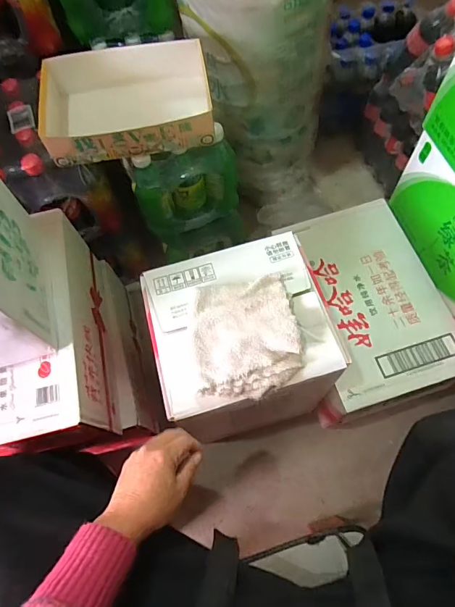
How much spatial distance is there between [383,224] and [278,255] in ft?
1.16

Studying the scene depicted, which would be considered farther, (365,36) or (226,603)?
(365,36)

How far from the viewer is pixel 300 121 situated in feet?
3.05

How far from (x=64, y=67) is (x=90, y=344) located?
0.47 metres

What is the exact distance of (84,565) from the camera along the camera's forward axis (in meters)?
0.36

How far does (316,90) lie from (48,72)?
549 mm

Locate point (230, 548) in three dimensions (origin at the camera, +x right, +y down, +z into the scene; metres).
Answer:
(0.003, 0.273, 0.452)

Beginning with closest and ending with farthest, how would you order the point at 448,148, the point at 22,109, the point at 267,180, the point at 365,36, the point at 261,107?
1. the point at 448,148
2. the point at 22,109
3. the point at 261,107
4. the point at 267,180
5. the point at 365,36

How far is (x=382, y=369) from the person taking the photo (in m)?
0.72

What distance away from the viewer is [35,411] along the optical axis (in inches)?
21.41

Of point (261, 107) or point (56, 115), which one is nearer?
point (56, 115)

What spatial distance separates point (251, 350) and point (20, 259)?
32.1 centimetres

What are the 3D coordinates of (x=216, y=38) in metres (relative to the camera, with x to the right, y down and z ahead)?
(-0.020, -0.476, 0.730)

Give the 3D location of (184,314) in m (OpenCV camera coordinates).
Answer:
(-0.063, 0.016, 0.592)

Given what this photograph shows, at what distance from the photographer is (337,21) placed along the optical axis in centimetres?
120.6

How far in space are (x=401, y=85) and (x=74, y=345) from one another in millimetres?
876

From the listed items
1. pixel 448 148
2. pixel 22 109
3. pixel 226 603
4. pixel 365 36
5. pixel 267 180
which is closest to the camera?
pixel 226 603

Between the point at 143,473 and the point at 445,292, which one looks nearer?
the point at 143,473

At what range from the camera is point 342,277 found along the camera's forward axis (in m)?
0.81

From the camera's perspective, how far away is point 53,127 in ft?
2.25

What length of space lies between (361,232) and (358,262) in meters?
0.07

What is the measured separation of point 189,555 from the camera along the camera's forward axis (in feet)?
1.45

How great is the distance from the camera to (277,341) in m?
0.55
